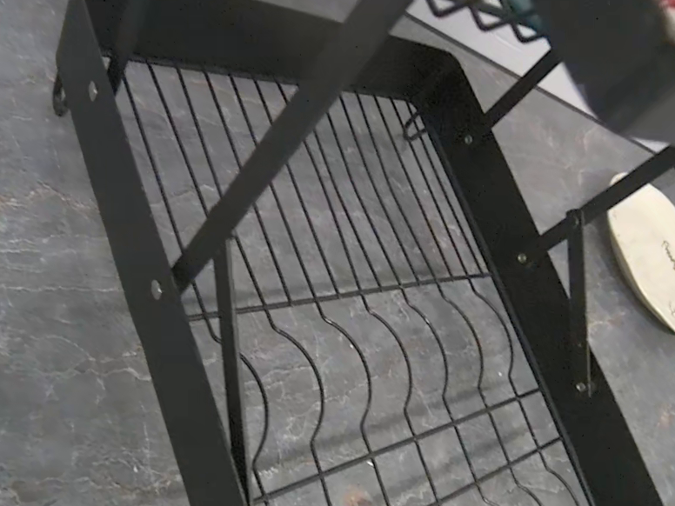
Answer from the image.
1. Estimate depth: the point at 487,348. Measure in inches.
17.1 in
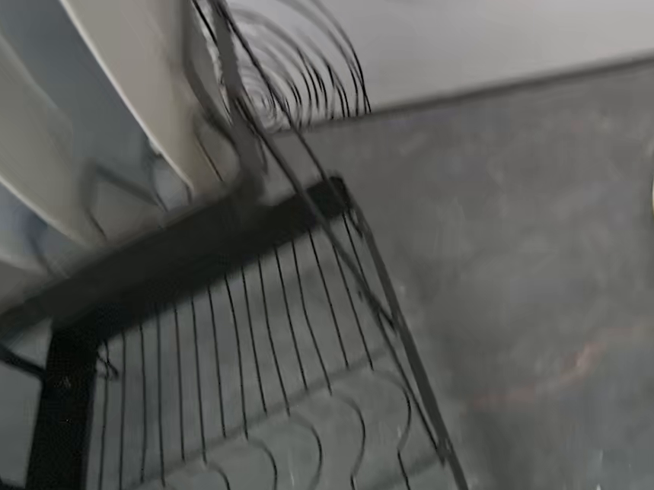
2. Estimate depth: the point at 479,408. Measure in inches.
13.6 in
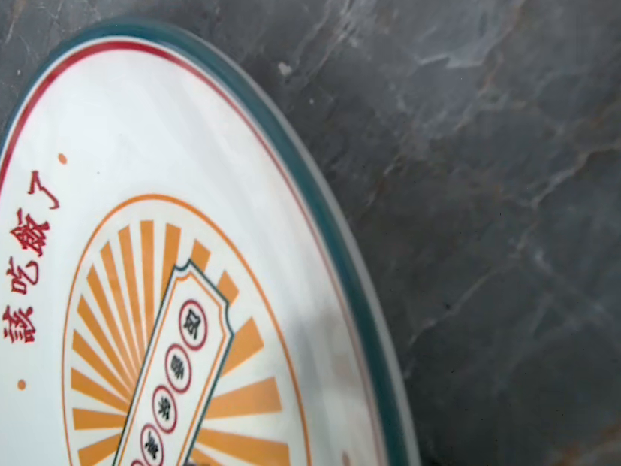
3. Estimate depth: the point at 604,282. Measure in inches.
3.1 in
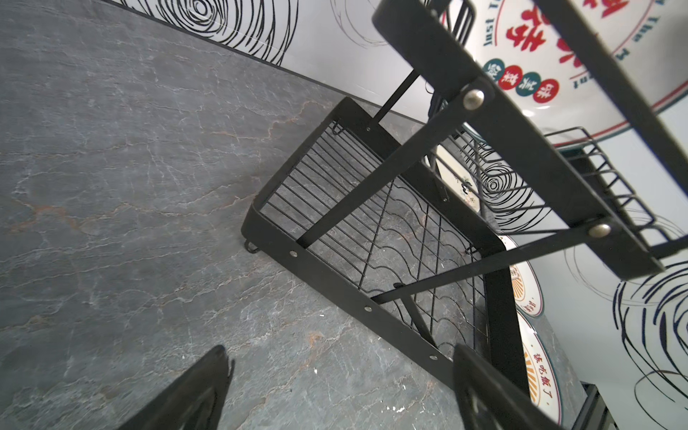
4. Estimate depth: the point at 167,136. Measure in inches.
10.8 in
